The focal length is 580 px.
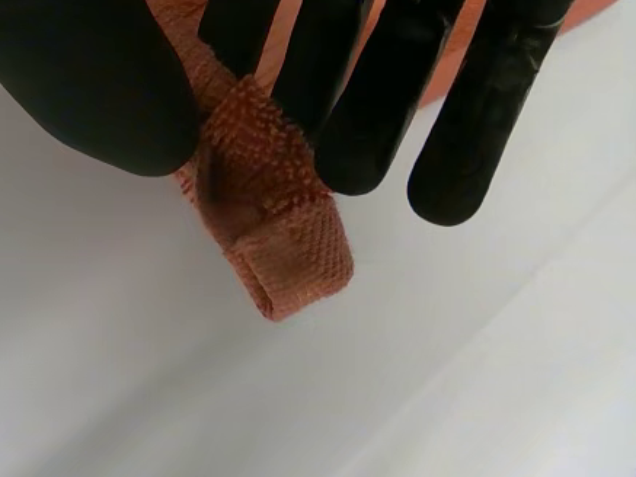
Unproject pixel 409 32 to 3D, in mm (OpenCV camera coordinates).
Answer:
(20, -44, 123)

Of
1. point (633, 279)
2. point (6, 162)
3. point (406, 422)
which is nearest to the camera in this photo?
point (6, 162)

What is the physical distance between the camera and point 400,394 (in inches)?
9.66

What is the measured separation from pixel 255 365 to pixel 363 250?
0.212ft

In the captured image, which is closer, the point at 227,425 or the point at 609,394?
the point at 227,425

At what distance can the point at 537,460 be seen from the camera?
28.0cm

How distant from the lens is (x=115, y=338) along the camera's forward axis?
0.19 meters

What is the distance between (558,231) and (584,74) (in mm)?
96

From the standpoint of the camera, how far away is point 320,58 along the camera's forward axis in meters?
0.14

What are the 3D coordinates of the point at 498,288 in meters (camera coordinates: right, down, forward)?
(0.084, 0.023, 0.277)

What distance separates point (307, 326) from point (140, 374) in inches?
2.60

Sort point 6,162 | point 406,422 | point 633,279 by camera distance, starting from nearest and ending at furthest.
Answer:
point 6,162
point 406,422
point 633,279

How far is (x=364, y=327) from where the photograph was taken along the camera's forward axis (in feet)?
0.79

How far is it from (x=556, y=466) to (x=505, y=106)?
0.745 feet

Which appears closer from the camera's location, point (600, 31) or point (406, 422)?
point (406, 422)

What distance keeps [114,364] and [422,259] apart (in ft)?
0.44

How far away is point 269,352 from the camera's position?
0.719ft

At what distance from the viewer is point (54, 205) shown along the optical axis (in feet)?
0.62

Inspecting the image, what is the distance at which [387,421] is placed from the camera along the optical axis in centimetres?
24.1

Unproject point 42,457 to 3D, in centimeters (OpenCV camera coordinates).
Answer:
(-9.0, 7.2, 18.3)

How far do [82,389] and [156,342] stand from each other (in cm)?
2.9

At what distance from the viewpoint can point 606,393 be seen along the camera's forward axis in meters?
0.31
